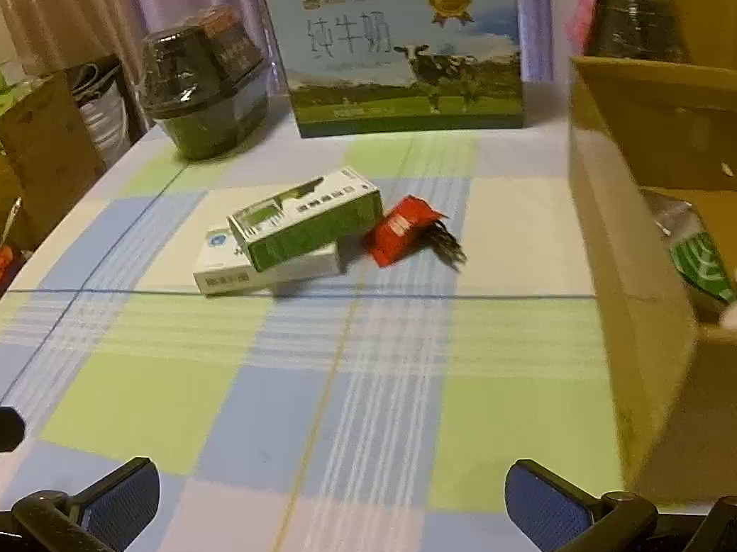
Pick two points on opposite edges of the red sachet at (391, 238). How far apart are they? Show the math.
Physical size ≈ 6.5 cm
Endpoints: (373, 258), (427, 203)
Size in the image = √((427 - 373)² + (258 - 203)²) = 77 px
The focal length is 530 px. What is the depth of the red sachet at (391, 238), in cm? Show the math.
Depth = focal length · physical size / size in the image = 530 · 6.5 / 77 = 44.7 cm
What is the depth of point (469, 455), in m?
0.294
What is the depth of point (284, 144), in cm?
63.2
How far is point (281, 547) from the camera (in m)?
0.274
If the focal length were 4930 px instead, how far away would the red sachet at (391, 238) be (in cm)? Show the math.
Depth = focal length · physical size / size in the image = 4930 · 6.5 / 77 = 416.2 cm
